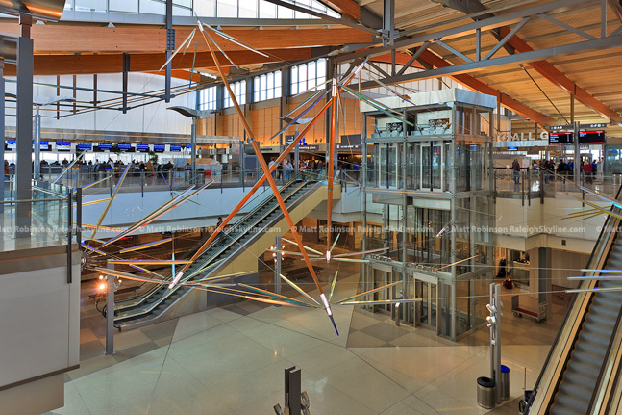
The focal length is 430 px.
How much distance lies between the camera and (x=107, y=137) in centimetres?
1915

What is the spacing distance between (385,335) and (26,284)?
25.7ft

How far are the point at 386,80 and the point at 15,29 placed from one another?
1113 centimetres

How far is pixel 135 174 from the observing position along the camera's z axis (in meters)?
11.7

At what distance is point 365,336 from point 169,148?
18.4 metres

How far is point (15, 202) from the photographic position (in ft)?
15.1

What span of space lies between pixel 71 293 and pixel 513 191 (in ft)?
36.2

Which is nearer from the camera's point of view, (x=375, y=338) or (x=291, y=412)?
(x=291, y=412)

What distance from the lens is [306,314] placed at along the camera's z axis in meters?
10.8

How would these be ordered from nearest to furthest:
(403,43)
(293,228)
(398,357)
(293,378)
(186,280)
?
(293,378)
(293,228)
(398,357)
(186,280)
(403,43)

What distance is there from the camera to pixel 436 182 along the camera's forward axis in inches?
473

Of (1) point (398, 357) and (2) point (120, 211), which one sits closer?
(1) point (398, 357)

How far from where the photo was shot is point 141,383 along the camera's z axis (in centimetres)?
784

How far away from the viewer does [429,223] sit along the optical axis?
40.0 feet

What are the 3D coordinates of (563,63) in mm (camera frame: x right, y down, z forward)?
(9431, -5404, 15778)

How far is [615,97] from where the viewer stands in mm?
18684

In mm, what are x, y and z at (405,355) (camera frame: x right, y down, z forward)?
(1953, 3053, 9182)

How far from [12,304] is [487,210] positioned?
11.1 meters

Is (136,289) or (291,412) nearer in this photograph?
(291,412)

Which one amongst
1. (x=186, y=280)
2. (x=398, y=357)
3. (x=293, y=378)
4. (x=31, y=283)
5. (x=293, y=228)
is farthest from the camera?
(x=186, y=280)

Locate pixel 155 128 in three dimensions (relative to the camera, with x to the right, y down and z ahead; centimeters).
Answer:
(-1098, -559, 2967)

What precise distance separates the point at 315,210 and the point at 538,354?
27.2ft

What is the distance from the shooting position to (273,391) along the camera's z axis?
738 cm
